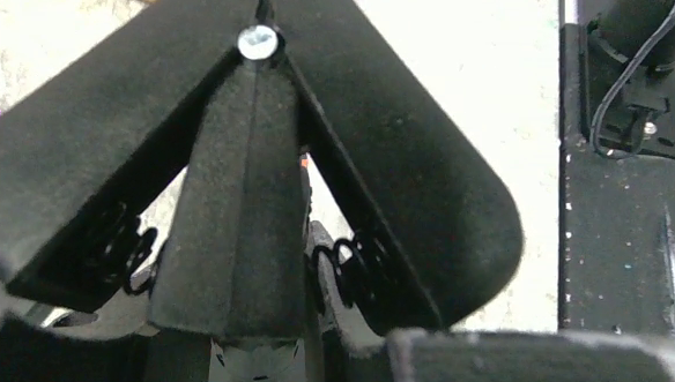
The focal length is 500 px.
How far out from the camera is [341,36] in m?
0.074

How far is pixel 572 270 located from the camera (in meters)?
0.315

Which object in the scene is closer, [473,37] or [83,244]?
[83,244]

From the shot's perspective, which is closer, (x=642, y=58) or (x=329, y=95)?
(x=329, y=95)

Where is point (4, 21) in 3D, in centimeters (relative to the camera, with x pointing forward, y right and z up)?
(34.8, -25.3, 12.9)

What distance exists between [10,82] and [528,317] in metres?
0.368

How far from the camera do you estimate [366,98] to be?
0.226 ft

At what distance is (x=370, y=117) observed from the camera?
0.067 m

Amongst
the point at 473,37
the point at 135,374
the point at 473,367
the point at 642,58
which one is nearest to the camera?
the point at 473,367

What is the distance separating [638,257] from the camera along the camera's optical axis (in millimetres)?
324

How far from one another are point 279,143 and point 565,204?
1.016ft

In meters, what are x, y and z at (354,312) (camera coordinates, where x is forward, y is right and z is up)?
(0.084, 0.002, -0.020)

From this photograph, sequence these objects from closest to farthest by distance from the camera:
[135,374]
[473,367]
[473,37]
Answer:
[473,367]
[135,374]
[473,37]

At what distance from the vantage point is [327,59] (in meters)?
0.072

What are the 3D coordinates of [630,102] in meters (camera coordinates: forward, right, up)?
(0.369, 0.205, 0.063)

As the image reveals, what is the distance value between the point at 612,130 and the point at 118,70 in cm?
36.7

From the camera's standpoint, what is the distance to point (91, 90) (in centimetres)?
6.6

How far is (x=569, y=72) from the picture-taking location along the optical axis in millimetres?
391

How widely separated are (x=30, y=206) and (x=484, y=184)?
0.183ft

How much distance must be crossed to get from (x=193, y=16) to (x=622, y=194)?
1.122 feet

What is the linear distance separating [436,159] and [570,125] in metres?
0.340

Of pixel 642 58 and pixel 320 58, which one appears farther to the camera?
pixel 642 58

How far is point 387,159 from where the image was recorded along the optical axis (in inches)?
2.54
